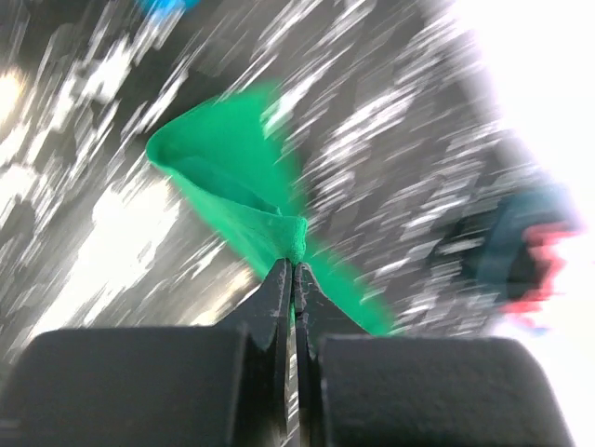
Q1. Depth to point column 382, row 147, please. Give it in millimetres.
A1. 523 millimetres

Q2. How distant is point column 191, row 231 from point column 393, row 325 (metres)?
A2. 0.40 metres

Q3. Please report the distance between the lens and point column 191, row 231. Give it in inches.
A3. 17 inches

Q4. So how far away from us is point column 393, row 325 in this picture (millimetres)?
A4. 640 millimetres

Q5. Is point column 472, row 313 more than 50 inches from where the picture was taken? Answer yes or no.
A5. No

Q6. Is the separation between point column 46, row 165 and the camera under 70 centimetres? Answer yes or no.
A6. Yes

